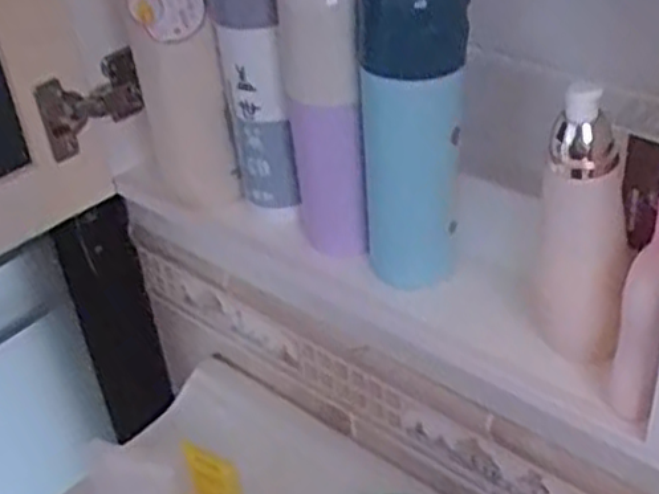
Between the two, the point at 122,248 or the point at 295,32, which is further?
the point at 122,248

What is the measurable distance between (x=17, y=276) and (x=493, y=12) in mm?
543

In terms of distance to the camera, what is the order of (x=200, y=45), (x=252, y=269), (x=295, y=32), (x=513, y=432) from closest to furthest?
(x=295, y=32) < (x=200, y=45) < (x=513, y=432) < (x=252, y=269)

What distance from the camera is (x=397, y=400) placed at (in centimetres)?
75.6

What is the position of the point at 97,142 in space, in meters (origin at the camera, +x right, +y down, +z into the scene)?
(-0.169, -0.076, 0.655)

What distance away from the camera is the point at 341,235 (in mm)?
569

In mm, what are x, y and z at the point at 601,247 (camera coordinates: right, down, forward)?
(133, 0, 443)

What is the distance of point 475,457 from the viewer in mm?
719

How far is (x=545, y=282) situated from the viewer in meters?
0.48

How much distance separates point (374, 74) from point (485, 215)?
11.5cm

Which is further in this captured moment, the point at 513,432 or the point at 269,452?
the point at 269,452

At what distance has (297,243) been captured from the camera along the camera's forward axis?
62.9 centimetres

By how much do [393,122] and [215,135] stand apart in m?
0.17

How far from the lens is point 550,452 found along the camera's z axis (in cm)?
67.2

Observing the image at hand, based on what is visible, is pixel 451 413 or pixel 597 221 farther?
pixel 451 413

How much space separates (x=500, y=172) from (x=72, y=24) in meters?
0.27

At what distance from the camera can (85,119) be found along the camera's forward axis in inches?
24.63

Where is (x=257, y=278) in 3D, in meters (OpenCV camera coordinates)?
(-0.061, 0.027, 0.775)

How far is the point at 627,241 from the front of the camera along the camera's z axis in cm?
46.0

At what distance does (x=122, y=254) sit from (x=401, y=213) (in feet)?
1.44

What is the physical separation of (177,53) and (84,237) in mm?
342

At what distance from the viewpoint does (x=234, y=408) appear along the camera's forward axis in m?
0.92

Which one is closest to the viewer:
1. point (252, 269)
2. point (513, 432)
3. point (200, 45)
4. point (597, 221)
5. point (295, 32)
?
point (597, 221)
